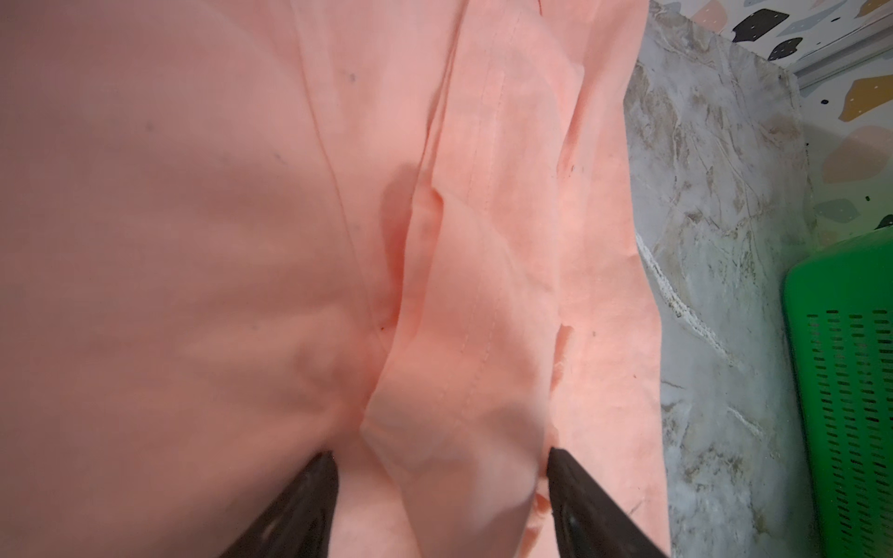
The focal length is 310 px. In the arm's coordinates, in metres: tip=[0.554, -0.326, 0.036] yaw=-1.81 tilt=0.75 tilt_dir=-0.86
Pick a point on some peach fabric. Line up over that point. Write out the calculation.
Peach fabric: at (317, 242)
Where the gripper would land: (415, 454)
Offset right in the image ≈ -0.035 m
Offset up in the image ≈ 0.064 m
Image right, in the arm's axes = (cos(yaw), sin(yaw)) = (cos(-1.81), sin(-1.81)) = (-0.237, -0.972)
Image up, in the arm's axes = (-sin(yaw), cos(yaw)) = (0.972, -0.237)
Move = offset right × image right + offset up × image up = -0.035 × (-0.237, -0.972) + 0.064 × (0.972, -0.237) = (0.071, 0.019) m
Target = tip + move = (0.554, -0.326) + (0.071, 0.019) = (0.625, -0.307) m
Distance to move = √(0.071² + 0.019²) = 0.073 m
Lined up already (within 0.02 m)? 0.073 ≥ 0.02, so no
